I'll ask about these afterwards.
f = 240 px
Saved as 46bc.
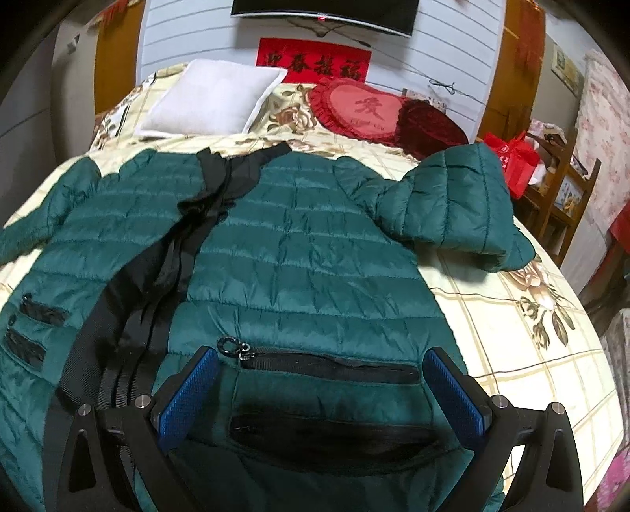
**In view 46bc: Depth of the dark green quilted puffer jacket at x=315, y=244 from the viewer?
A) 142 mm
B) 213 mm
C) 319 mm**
B

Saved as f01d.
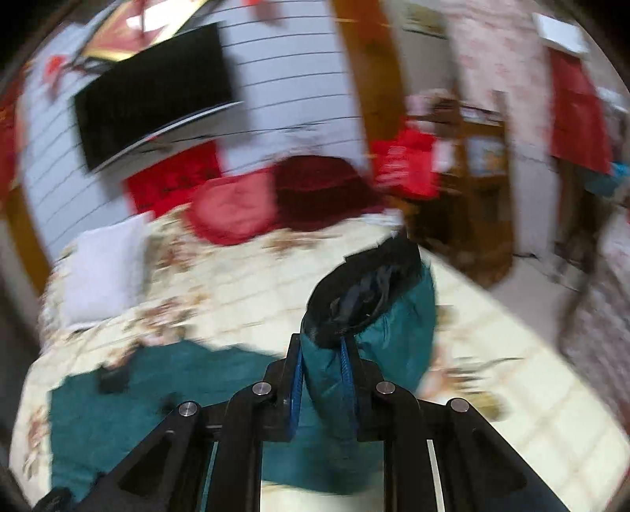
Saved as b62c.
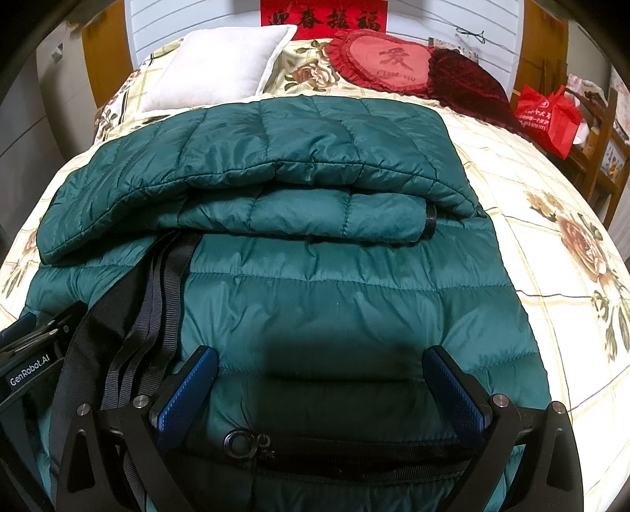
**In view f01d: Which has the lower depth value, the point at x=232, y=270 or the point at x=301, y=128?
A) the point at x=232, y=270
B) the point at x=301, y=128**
A

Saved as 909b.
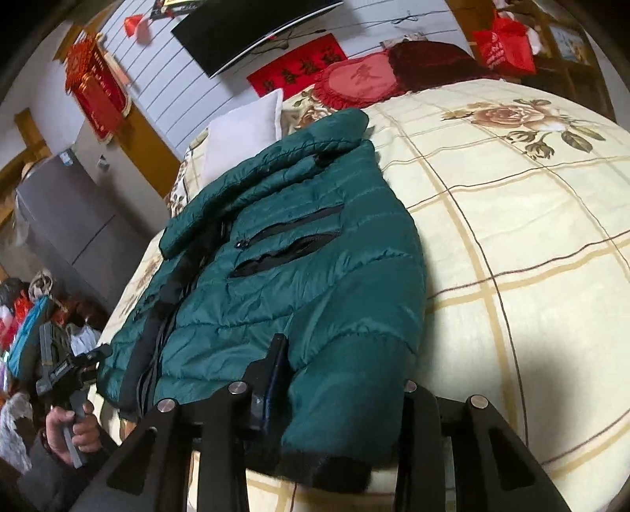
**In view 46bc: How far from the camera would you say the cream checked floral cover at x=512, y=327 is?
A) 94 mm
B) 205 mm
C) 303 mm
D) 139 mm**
B

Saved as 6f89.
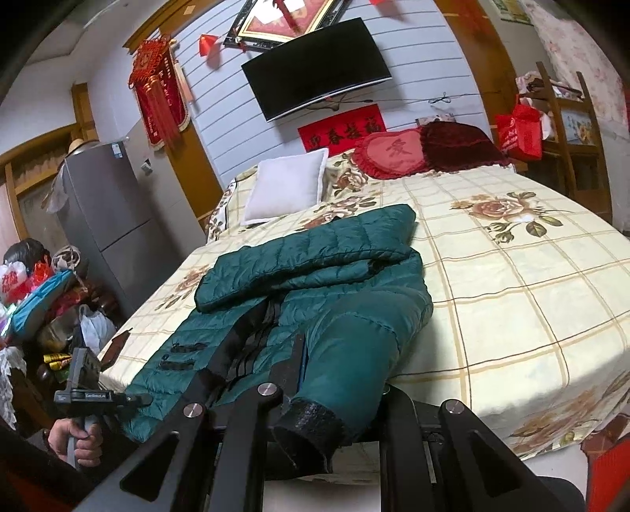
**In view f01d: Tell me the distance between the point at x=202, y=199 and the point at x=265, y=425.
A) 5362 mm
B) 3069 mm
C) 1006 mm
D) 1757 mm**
C

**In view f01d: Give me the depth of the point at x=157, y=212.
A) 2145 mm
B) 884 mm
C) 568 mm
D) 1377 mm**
B

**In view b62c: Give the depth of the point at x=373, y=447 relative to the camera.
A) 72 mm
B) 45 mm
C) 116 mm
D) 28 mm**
A

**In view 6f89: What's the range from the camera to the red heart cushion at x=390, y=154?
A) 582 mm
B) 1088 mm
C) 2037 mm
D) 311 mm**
B

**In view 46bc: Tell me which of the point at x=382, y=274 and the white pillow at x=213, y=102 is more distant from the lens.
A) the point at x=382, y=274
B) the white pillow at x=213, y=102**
B

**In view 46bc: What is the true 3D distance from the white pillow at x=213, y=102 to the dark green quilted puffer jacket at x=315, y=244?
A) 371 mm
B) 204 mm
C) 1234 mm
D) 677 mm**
D

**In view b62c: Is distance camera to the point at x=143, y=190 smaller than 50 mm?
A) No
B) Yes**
A

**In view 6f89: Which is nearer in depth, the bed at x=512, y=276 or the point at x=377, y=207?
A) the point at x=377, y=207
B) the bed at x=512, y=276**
B

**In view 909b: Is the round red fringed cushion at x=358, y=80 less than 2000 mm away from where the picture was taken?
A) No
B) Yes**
B

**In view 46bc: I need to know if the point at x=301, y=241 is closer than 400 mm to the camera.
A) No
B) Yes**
B

